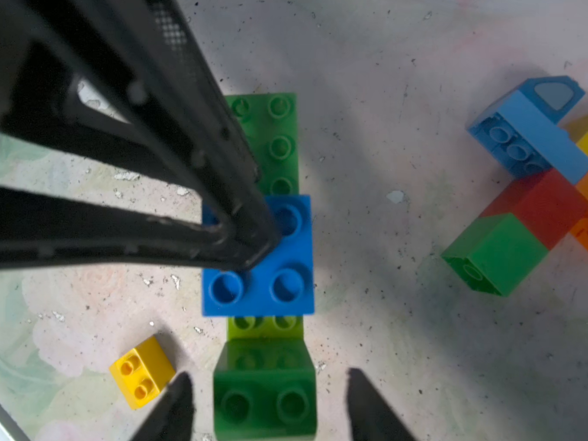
<question>Is a lime brick in the frame? True or false?</question>
<answer>True</answer>
<question>How far off is the blue brick seen at (275, 262) from whoever took this picture?</question>
<answer>8.2 cm</answer>
<question>Any dark green brick in view? True or false?</question>
<answer>True</answer>
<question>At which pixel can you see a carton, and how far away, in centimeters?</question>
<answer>Not visible</answer>
